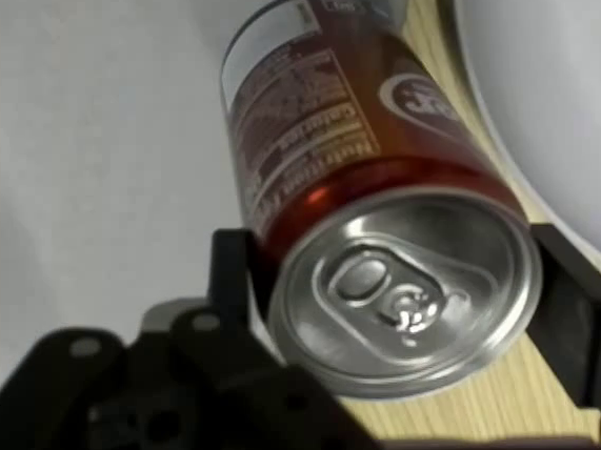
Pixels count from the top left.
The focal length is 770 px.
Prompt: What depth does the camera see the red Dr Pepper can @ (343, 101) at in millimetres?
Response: It's 163 mm away.

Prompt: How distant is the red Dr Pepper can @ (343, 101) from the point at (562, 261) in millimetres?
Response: Just about 54 mm.

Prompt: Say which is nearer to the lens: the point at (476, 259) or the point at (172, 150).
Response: It looks like the point at (476, 259) is nearer.

